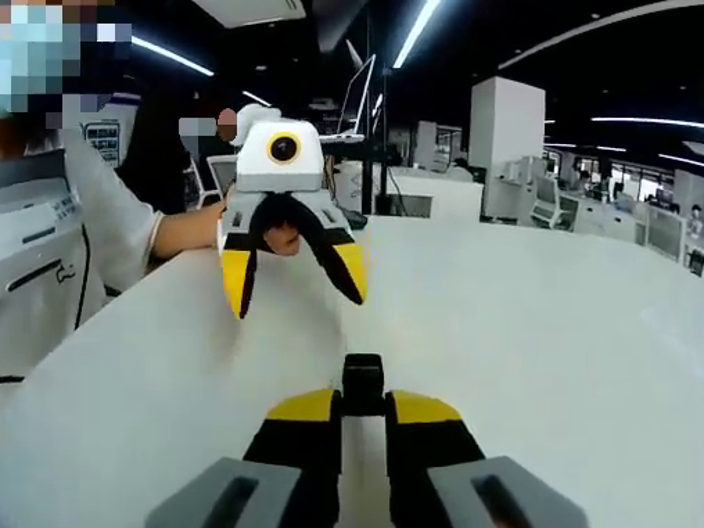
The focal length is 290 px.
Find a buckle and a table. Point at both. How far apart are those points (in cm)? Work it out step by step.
Buckle: pixel (362, 376), depth ≈ 13.5 cm
Table: pixel (591, 351), depth ≈ 19.1 cm
Difference across the image ≈ 19.8 cm
Depth difference = 19.1 - 13.5 = 5.6 cm
Total distance = sqrt(difference across the image^2 + depth difference^2) = sqrt(19.8^2 + 5.6^2) = 20.6 cm
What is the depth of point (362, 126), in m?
0.726
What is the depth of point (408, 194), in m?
1.972
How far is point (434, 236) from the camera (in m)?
0.514
